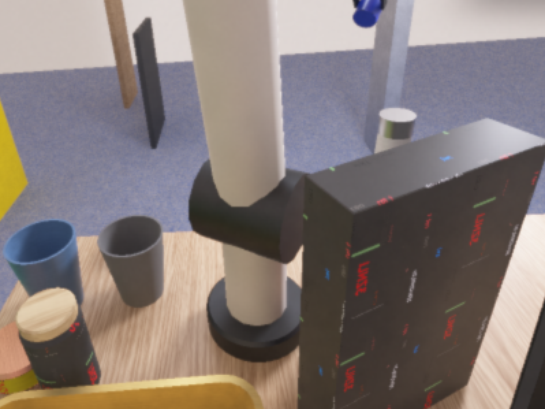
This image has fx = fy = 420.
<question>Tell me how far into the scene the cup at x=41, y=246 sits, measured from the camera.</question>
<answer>57.3 centimetres.</answer>
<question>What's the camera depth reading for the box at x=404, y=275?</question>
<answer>33.8 centimetres.</answer>
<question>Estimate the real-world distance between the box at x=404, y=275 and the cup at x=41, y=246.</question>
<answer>48.4 centimetres.</answer>
